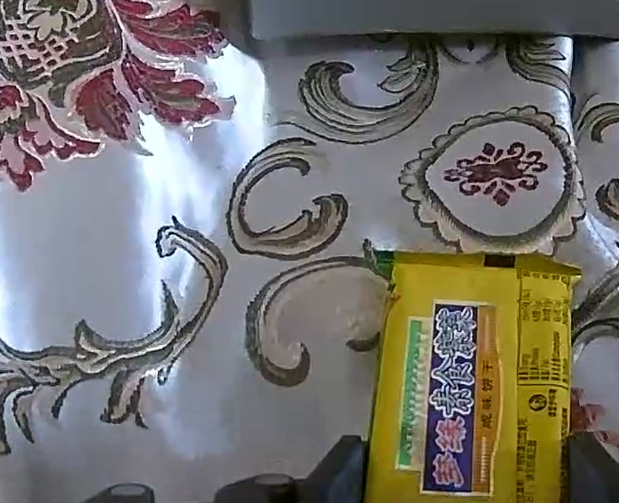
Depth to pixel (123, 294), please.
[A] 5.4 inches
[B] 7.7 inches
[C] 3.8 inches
[B]
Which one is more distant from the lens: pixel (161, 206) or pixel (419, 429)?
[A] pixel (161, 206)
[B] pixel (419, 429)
[A]
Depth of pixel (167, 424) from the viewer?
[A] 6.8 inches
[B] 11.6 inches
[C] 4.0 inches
[A]
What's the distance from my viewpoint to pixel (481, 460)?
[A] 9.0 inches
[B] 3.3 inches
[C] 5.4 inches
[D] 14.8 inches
[C]
